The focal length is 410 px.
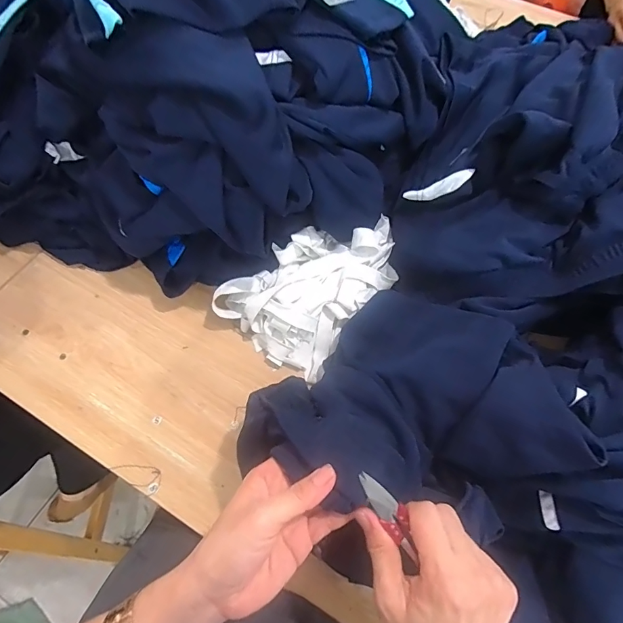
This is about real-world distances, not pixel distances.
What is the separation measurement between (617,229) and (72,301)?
655 millimetres

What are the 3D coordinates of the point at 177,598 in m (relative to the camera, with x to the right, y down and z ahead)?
(-0.083, 0.176, 0.252)

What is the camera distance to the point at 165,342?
1.757ft

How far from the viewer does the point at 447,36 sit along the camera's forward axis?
56.6 cm

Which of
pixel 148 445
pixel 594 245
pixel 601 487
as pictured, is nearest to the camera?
pixel 601 487

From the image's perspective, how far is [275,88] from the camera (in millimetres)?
428

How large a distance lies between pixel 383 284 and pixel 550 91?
325 millimetres

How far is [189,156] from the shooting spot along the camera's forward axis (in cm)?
41.4

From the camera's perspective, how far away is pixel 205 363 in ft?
1.730

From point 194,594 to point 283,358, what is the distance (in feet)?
0.963

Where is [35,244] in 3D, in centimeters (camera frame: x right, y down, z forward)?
(-39.5, -9.6, 58.7)

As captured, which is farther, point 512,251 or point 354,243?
point 354,243

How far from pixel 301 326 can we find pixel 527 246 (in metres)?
0.276

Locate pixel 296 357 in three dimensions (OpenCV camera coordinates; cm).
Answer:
(-1.9, 5.8, 52.4)

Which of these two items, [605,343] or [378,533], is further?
[605,343]

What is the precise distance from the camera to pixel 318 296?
52.6 cm

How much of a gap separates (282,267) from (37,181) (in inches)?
13.05

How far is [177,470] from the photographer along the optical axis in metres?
0.463

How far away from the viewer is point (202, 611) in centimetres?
25.8

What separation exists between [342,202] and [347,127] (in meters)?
0.087

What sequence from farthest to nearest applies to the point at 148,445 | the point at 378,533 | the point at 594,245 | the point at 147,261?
the point at 147,261 > the point at 148,445 > the point at 594,245 > the point at 378,533

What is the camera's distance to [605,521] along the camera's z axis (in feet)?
1.169

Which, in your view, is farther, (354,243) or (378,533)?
(354,243)
